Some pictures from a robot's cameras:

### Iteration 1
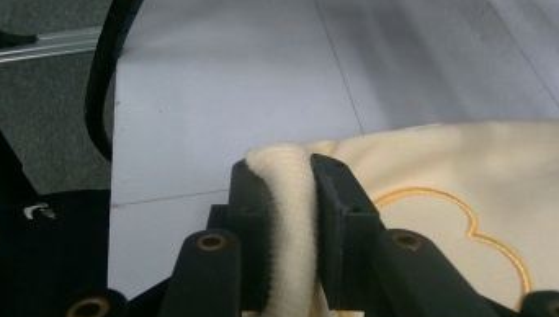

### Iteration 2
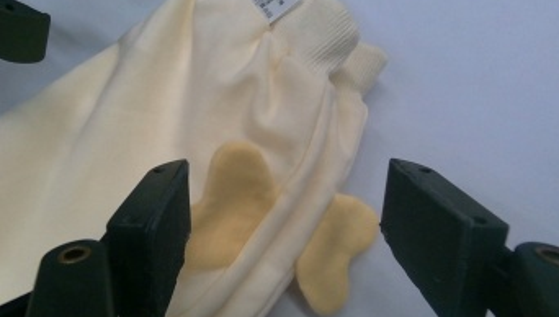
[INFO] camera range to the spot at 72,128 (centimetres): 17
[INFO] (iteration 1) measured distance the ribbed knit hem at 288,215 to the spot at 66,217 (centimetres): 23
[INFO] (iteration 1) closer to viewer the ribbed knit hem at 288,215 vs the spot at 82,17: ribbed knit hem at 288,215
